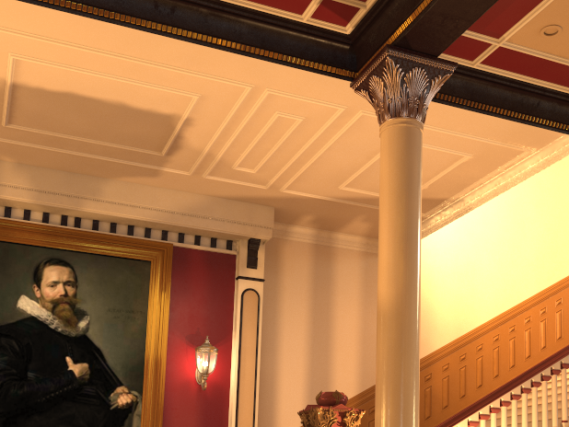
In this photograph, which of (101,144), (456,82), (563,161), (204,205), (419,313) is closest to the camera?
(419,313)

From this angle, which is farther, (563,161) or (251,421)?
(563,161)

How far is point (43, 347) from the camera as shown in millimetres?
9920

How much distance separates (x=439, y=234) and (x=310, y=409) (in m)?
6.42

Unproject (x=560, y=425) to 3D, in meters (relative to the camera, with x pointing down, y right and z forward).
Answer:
(2.21, 2.96, 8.19)

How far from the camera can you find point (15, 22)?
747 centimetres

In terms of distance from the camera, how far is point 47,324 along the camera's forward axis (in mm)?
10036

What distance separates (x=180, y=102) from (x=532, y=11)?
3580 mm

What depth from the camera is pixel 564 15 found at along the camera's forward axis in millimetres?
6914

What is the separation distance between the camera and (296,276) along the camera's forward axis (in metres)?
11.8

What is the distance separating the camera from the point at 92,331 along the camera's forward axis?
33.5 feet

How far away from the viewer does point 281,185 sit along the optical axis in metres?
10.6

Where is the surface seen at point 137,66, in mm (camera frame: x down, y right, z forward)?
(-1346, -1413, 8072)

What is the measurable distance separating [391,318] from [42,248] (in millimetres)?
5658

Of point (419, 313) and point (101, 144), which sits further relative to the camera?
point (101, 144)

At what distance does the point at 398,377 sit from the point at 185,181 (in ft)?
17.2

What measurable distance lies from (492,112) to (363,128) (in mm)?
1659

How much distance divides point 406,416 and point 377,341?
0.66 m

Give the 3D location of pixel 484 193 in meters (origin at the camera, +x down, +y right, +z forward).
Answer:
(-0.24, 2.54, 10.44)

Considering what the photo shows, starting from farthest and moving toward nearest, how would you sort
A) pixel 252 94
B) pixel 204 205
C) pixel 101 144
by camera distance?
pixel 204 205, pixel 101 144, pixel 252 94

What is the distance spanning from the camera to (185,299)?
1083 centimetres

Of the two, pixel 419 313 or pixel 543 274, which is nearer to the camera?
pixel 419 313

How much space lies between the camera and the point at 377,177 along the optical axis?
33.7ft
